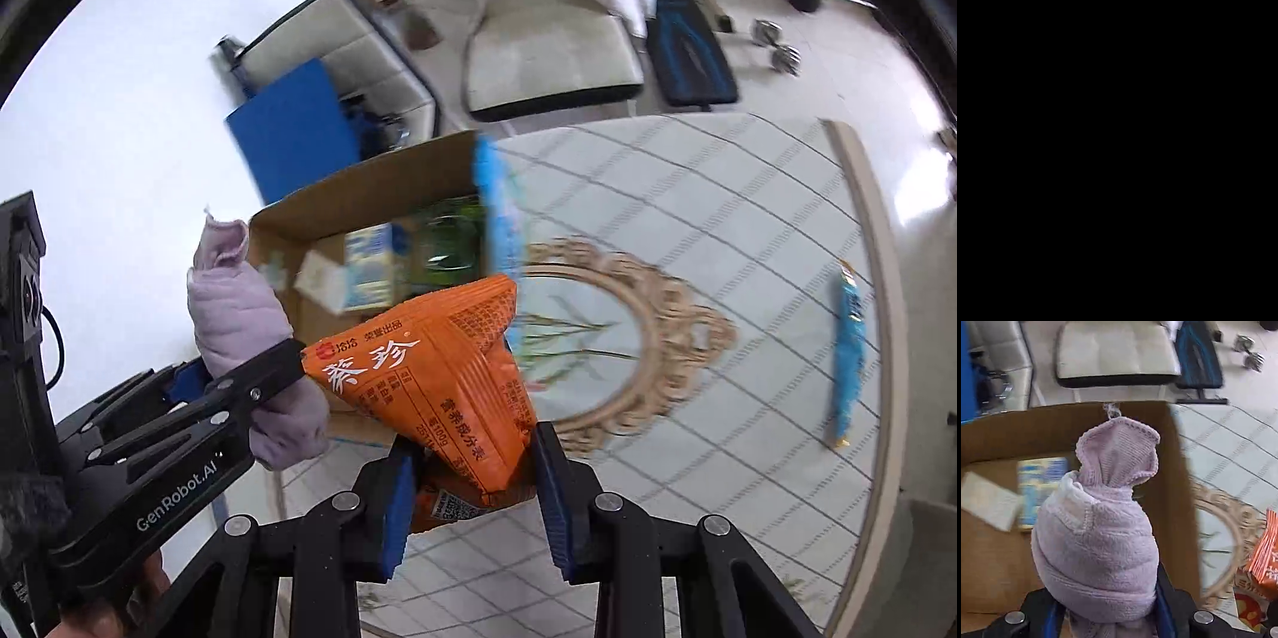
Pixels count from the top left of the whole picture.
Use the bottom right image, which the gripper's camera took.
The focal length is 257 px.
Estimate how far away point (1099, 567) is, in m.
0.08
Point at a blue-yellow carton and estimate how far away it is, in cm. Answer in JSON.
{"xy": [1041, 487], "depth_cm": 31.3}
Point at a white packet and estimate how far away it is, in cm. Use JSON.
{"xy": [988, 500], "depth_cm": 33.6}
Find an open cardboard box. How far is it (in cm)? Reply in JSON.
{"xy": [971, 550], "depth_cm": 33.5}
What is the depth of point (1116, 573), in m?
0.08
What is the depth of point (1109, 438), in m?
0.08
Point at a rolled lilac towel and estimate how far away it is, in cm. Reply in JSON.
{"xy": [1100, 550], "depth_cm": 7.8}
